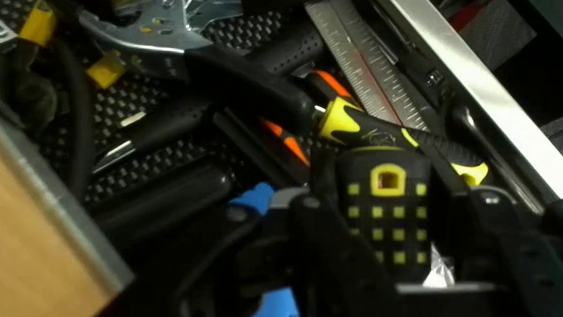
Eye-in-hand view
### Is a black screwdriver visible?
Yes.

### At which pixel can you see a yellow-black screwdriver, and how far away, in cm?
394,137, 24 cm

